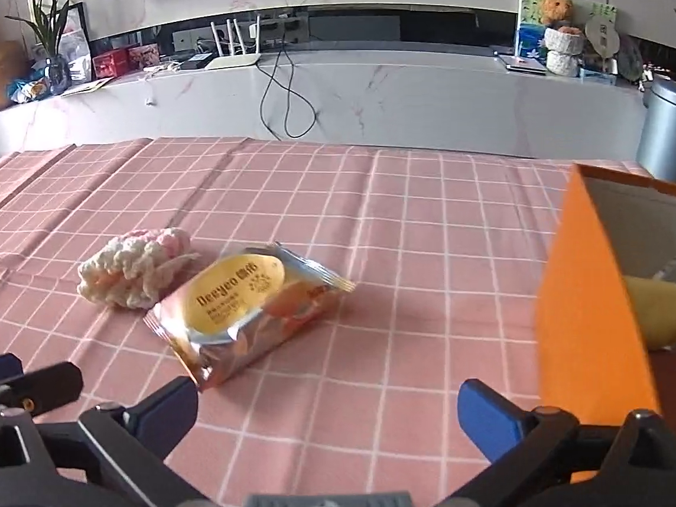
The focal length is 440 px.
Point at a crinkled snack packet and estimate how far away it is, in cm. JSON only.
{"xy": [255, 297], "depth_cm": 27.7}
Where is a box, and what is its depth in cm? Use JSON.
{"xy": [620, 223], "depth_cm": 23.8}
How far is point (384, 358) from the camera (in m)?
0.28
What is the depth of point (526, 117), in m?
1.29
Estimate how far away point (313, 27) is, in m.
1.47
